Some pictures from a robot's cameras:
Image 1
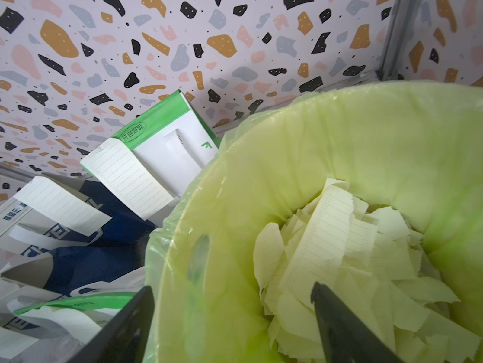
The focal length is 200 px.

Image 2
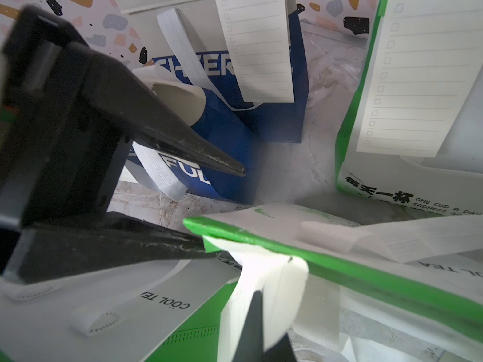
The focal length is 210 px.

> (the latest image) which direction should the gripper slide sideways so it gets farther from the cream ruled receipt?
left
